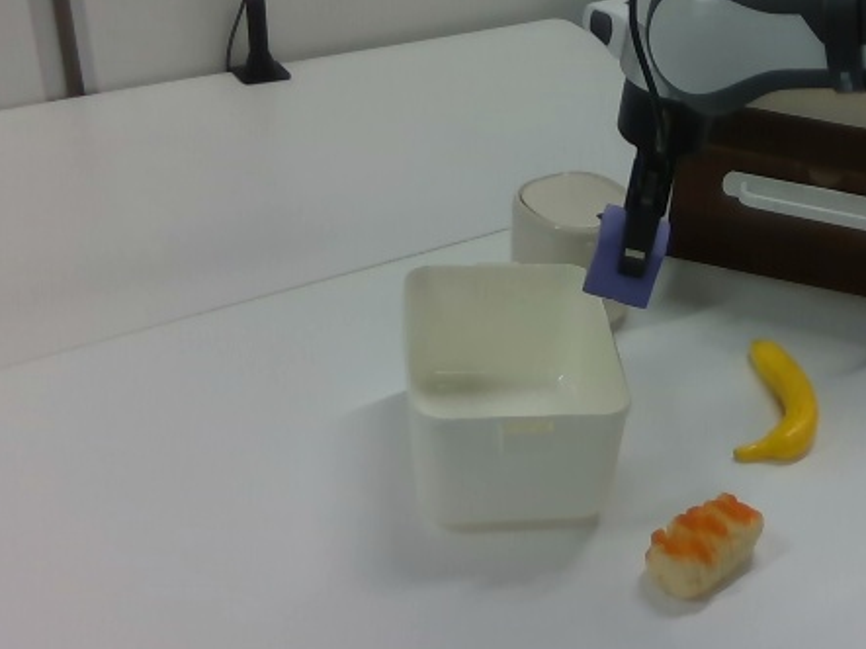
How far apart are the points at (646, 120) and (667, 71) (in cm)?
15.9
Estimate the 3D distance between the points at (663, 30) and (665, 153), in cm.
19.3
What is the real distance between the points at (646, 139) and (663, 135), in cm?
1.5
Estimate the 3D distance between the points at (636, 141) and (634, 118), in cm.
1.9
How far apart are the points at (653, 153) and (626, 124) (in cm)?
3.2
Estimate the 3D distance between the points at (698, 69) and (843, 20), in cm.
9.8
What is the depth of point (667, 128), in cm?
91.1
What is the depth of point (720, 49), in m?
0.721
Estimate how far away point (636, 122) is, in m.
0.918
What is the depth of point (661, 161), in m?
0.929
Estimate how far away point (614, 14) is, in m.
0.905
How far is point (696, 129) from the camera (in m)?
0.918
